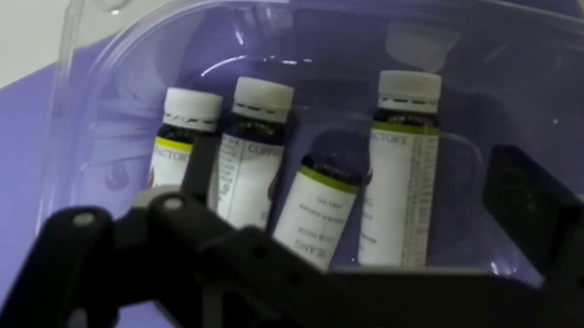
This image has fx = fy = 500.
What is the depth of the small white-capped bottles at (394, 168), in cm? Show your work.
Real size ≈ 2.4 cm
Endpoints: (370, 166), (435, 173)
Size in the image = √((435 − 370)² + (173 − 166)²) = 65 px
Distance = focal length × real size ÷ size in the image = 500 × 2.4 ÷ 65 = 18.5 cm
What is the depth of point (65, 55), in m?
0.215
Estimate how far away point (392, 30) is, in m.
0.198
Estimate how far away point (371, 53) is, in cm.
19.9
